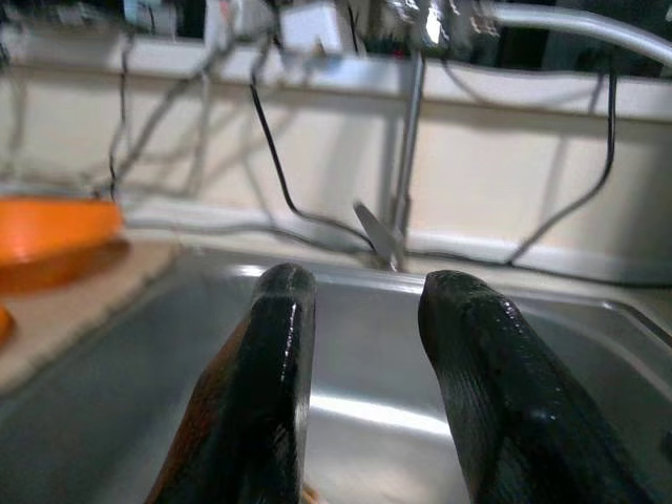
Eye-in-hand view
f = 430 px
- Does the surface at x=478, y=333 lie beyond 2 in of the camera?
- yep
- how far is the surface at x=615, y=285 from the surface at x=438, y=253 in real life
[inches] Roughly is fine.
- approximately 8 in
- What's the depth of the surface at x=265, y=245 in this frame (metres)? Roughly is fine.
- approximately 0.53 m
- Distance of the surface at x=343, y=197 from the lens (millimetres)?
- approximately 540 mm
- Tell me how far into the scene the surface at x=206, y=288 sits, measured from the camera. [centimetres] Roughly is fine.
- approximately 45 cm
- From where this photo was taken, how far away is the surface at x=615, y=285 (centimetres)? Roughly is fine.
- approximately 49 cm
